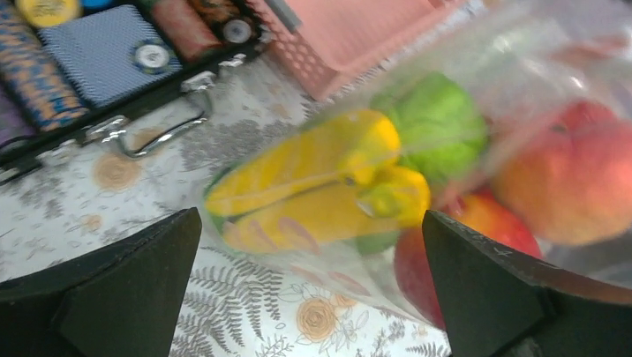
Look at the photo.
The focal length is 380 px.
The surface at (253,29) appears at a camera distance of 42.0 cm.
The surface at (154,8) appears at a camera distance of 38.3 cm.
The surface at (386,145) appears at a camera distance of 16.4 cm.
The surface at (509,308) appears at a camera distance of 8.3 cm.
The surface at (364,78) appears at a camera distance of 48.4 cm.
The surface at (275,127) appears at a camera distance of 42.3 cm.
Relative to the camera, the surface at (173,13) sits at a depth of 38.0 cm.
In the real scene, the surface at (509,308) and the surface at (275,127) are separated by 36.1 cm, point to point.
